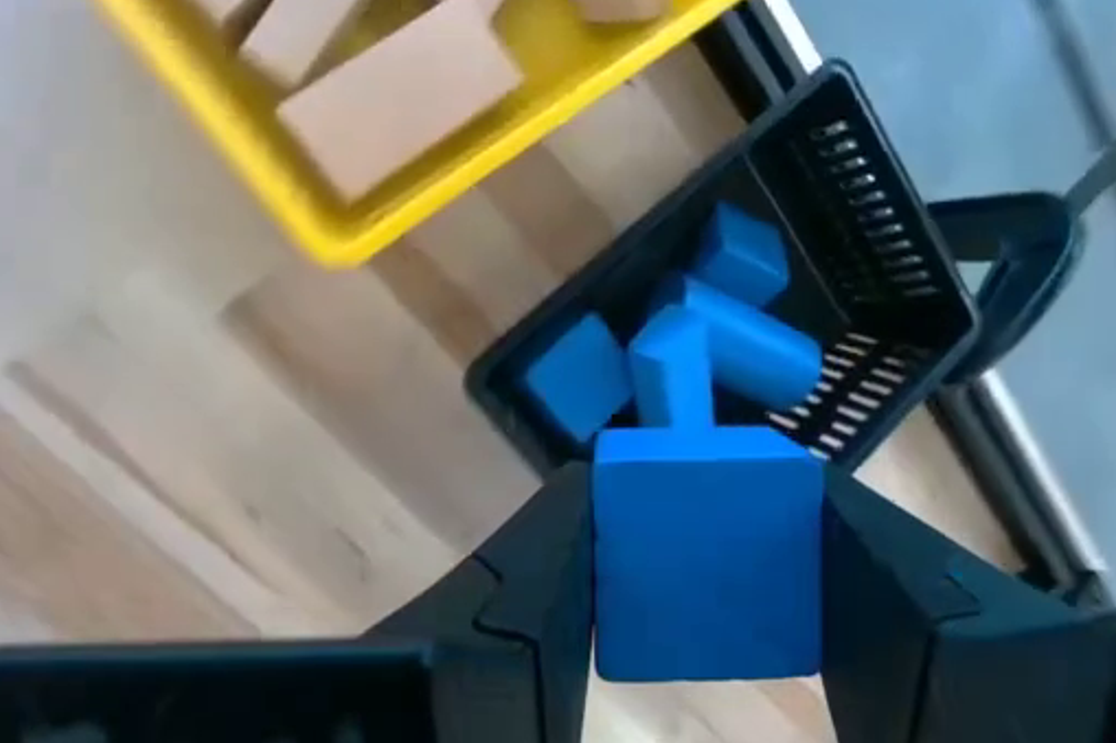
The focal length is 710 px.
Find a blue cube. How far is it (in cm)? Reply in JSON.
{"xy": [575, 378], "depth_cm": 21.9}
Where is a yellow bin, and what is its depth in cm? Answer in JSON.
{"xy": [351, 237], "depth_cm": 17.0}
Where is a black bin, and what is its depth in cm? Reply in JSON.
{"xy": [810, 172], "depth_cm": 25.8}
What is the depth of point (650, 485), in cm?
8.7
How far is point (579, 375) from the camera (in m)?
0.22
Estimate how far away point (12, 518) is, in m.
0.20
